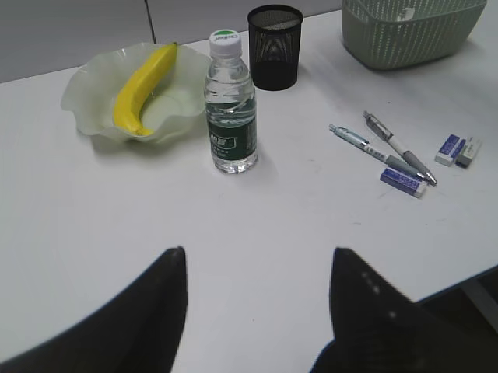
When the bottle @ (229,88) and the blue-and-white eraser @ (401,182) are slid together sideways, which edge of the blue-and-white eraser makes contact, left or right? Left
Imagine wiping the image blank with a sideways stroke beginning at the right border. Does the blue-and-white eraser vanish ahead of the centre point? Yes
